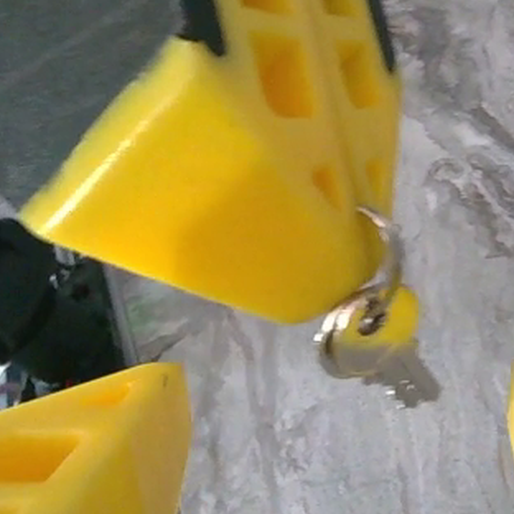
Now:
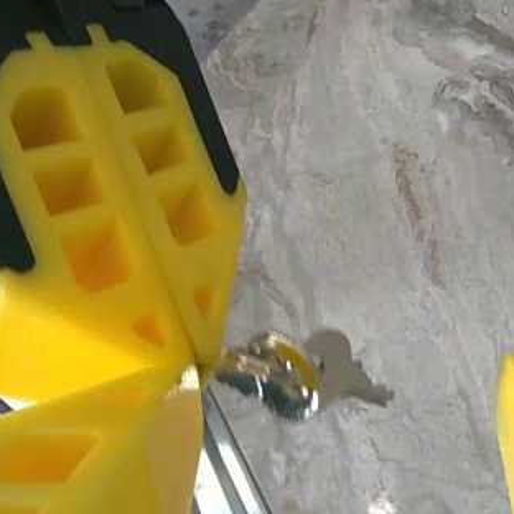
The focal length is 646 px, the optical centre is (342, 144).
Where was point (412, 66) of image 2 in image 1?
[412, 139]
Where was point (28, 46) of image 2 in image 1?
moved
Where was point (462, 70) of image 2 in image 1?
[458, 154]
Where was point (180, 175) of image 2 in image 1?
moved
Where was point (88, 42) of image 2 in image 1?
moved
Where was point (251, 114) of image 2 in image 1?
hidden
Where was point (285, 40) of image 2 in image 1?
hidden
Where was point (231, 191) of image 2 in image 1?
moved
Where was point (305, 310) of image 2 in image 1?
[263, 356]
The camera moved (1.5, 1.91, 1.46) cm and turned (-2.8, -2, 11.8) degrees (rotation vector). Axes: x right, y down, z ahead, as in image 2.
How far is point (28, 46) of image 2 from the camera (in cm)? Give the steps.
Match in image 1: it moved, so can't triangulate
Estimated depth ≈ 10.4 cm
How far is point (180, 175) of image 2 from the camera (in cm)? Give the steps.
Match in image 1: it moved, so can't triangulate
Estimated depth ≈ 11.3 cm
